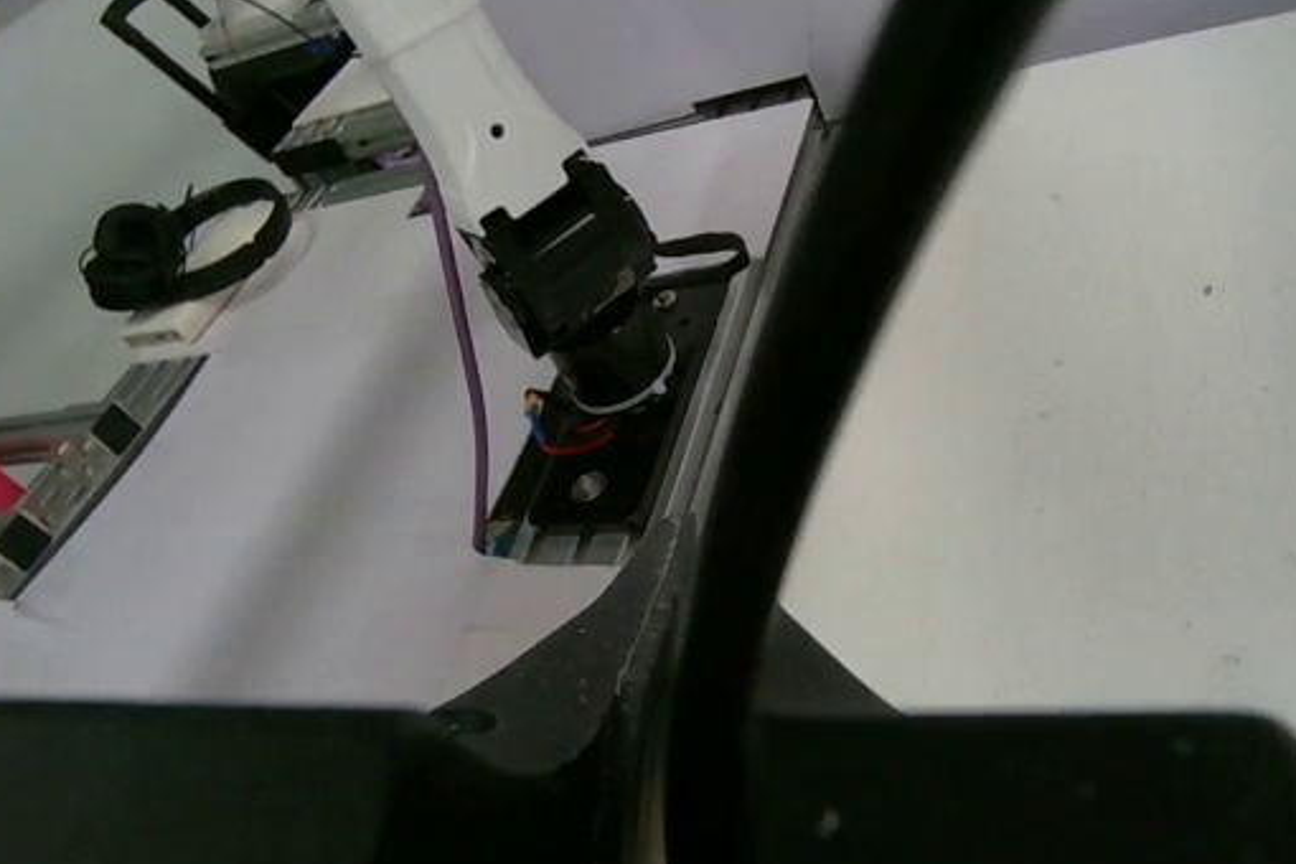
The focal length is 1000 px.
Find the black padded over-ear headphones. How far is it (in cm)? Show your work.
Location: (133, 273)
Opposite edges: (81, 269), (287, 224)
Apparent size = sqrt((287 - 81)^2 + (269 - 224)^2) = 211 px
Physical size ≈ 17.7 cm
Distance = focal length * physical size / apparent size = 1000 * 17.7 / 211 = 83.9 cm
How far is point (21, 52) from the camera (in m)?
1.520
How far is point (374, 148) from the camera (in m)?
1.000
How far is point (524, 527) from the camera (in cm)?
53.7
